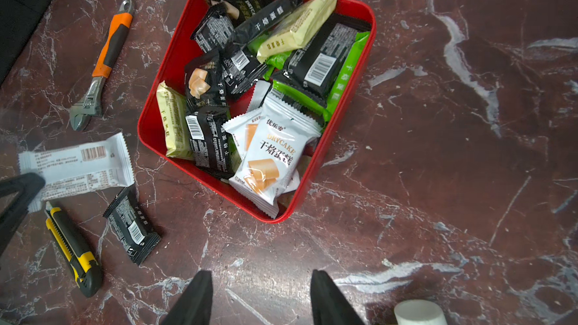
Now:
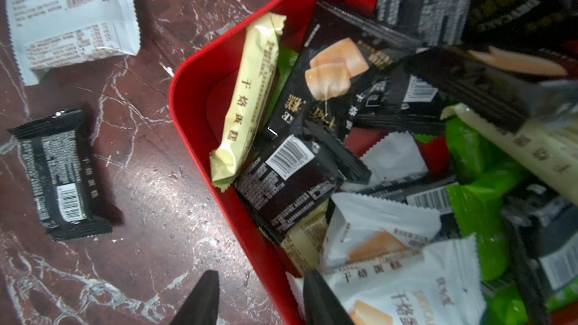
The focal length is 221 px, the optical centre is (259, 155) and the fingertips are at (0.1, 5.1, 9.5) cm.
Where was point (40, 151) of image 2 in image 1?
[116, 215]
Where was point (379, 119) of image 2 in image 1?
[241, 86]
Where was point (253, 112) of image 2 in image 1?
[171, 120]
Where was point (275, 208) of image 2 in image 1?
[213, 158]
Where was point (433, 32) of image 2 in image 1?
[224, 40]
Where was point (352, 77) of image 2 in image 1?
[204, 80]
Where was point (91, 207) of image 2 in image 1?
[145, 229]
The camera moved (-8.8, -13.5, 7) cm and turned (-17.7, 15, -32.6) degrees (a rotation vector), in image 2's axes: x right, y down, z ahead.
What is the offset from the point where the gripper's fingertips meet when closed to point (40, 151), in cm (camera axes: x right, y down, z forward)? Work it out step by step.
In image 1: (116, 215)
Lens distortion: small
With the camera's turn undone = (116, 215) rotated by (17.7, -15, 32.6) degrees = (19, 25)
Disparity in y = 25 - 151 = -126 px
Pixels from centre = 25 - 155 = -130 px
Depth = (focal length × move down - pixels from centre × move ahead) / disparity = (221 × (-13.5) - (-130) × 7) / (-126) = (-2983.5 - (-910)) / (-126) = -2073.5 / (-126) = 16.5 cm
Right of the camera = (x - centre x) × depth / focal length = (40 - 259) × 16.5 / 221 = -16.4 cm
Down from the camera = (y - centre y) × depth / focal length = (151 - 155) × 16.5 / 221 = -0.3 cm
From the fingertips = (right, down, depth) - fingertips = (-16.4, -0.3, 16.5) - (0.1, 5.1, 9.5) = (-16.5, -5.4, 7.0) cm
Between the fingers? no
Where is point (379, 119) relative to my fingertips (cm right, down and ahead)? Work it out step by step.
In image 1: (241, 86)
Lens distortion: small
With the camera's turn undone = (241, 86) rotated by (17.7, -15, 32.6) degrees = (246, -17)
Disparity in y = -17 - 119 = -136 px
Pixels from centre = -17 - 155 = -172 px
Depth = (focal length × move down - pixels from centre × move ahead) / disparity = (221 × (-13.5) - (-172) × 7) / (-136) = (-2983.5 - (-1204)) / (-136) = -1779.5 / (-136) = 13.1 cm
Right of the camera = (x - centre x) × depth / focal length = (379 - 259) × 13.1 / 221 = 7.1 cm
Down from the camera = (y - centre y) × depth / focal length = (119 - 155) × 13.1 / 221 = -2.1 cm
From the fingertips = (right, down, depth) - fingertips = (7.1, -2.1, 13.1) - (0.1, 5.1, 9.5) = (7.0, -7.2, 3.6) cm
Between the fingers? no
